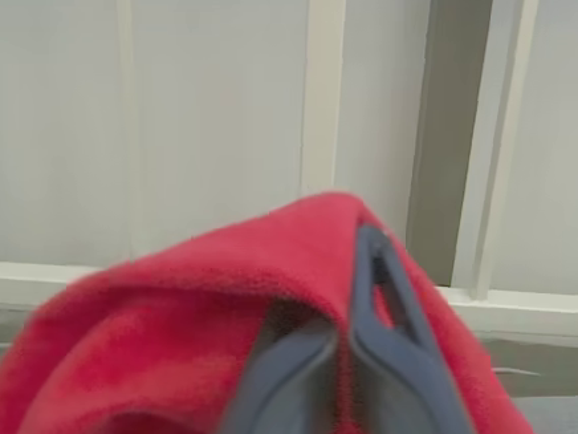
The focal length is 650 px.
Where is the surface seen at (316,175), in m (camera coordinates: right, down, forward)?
(0.030, -0.047, 0.741)

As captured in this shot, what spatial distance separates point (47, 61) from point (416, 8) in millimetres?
551

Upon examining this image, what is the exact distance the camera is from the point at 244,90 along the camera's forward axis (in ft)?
3.175

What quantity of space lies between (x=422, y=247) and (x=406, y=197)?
82 mm

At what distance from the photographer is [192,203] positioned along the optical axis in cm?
105.3

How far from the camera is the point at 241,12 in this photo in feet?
3.023

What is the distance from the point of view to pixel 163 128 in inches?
39.48

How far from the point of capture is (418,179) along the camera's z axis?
0.956 meters

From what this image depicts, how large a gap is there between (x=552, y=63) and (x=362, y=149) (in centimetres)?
29.9

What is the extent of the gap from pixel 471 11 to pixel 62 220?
2.346 ft

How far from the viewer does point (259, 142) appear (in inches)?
39.37

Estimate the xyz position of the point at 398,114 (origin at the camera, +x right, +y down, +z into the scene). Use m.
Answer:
(0.164, -0.153, 0.970)

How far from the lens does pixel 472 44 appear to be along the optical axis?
0.870m

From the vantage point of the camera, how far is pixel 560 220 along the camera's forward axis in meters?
0.938

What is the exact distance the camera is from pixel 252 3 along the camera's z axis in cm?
91.3

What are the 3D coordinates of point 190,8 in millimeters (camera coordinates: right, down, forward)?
(-142, -297, 925)
